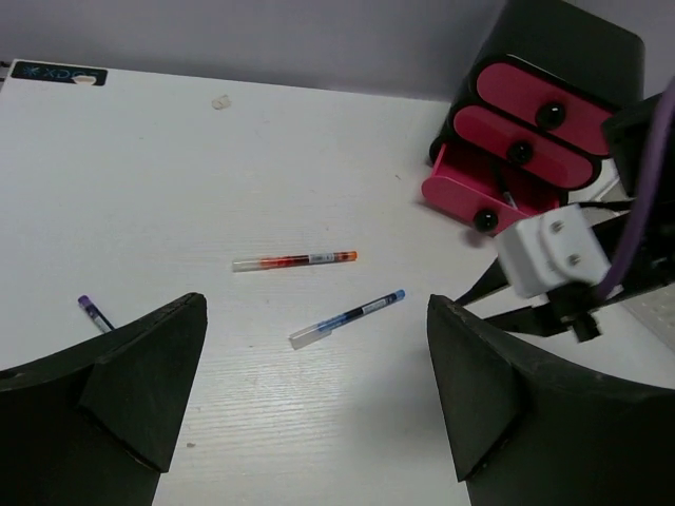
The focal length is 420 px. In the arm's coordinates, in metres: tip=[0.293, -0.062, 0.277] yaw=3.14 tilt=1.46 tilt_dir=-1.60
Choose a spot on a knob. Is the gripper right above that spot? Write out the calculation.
Knob: at (550, 118)
Spot straight below the gripper: (257, 434)
Error right in the image: about 0.272 m
Error up in the image: about 0.301 m
Image right, in the arm's axes = (cos(yaw), sin(yaw)) = (cos(3.14), sin(3.14)) = (-1.000, 0.002)
Image up, in the arm's axes = (-sin(yaw), cos(yaw)) = (-0.002, -1.000)
Move = error right * image right + error up * image up = 0.272 * (-1.000, 0.002) + 0.301 * (-0.002, -1.000) = (-0.273, -0.300) m
Goal = tip + move = (0.293, -0.062) + (-0.273, -0.300) = (0.020, -0.362) m
Length of the move = sqrt((-0.273)^2 + (-0.300)^2) = 0.406 m
Lined up (within 0.02 m)? 0.406 >= 0.02, so no
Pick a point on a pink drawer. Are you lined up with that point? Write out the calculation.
Pink drawer: at (517, 92)
Spot straight below the gripper: (257, 434)
Error right in the image: about 0.239 m
Error up in the image: about 0.334 m
Image right, in the arm's axes = (cos(yaw), sin(yaw)) = (cos(3.14), sin(3.14)) = (-1.000, 0.002)
Image up, in the arm's axes = (-sin(yaw), cos(yaw)) = (-0.002, -1.000)
Move = error right * image right + error up * image up = 0.239 * (-1.000, 0.002) + 0.334 * (-0.002, -1.000) = (-0.240, -0.334) m
Goal = tip + move = (0.293, -0.062) + (-0.240, -0.334) = (0.053, -0.396) m
Length of the move = sqrt((-0.240)^2 + (-0.334)^2) = 0.411 m
Lined up (within 0.02 m)? 0.411 >= 0.02, so no
